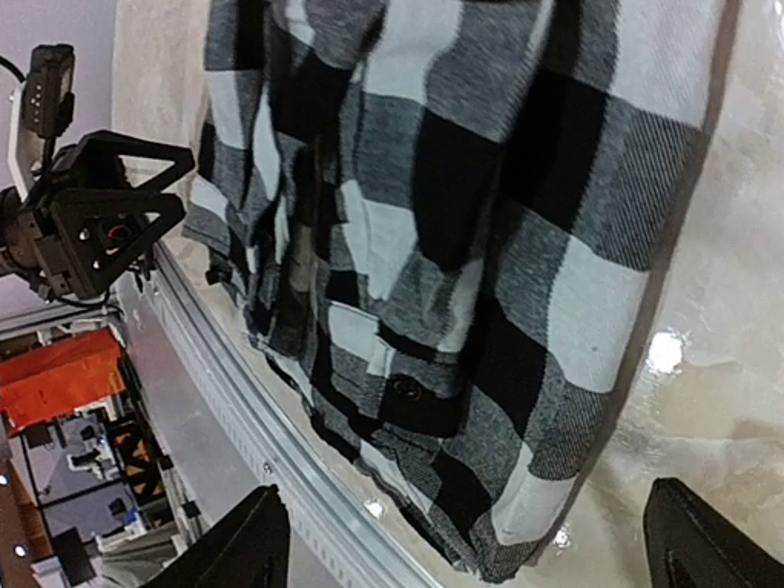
Operator: Move the end effector until it points at the shirt @ (461,68) — how far in each direction, sideways and vertical?
Robot: 1 mm to the left and 73 mm up
